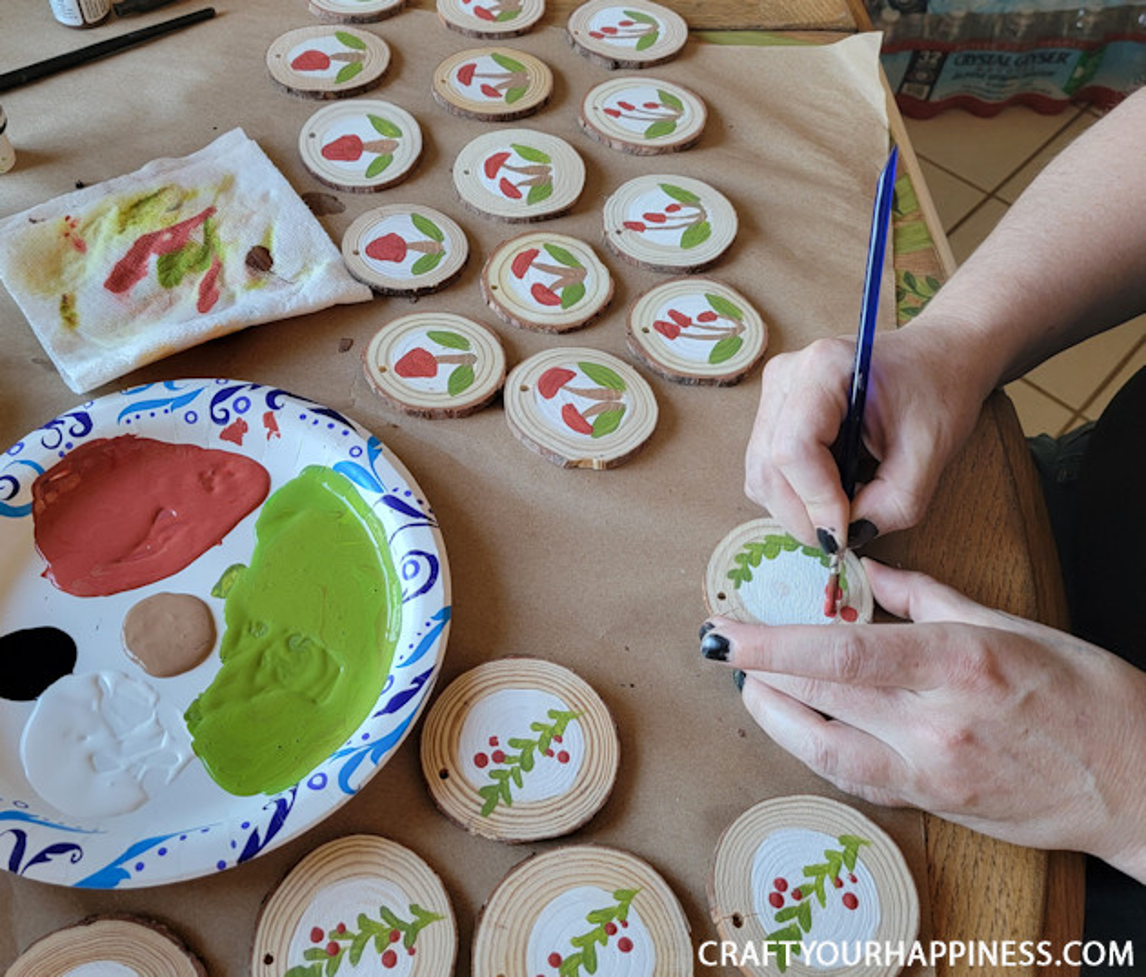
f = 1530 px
| the green paint blob at (299, 637) estimated length (mm) | 123 |
| the wood slice at (519, 750) aperture needed (mm) | 71 |
| the paintbrush at (861, 362) longest visible dimension (mm) | 167 |
| spatial distance the wood slice with red berries at (812, 890) to the green paint blob at (299, 637) (mm) | 210 |
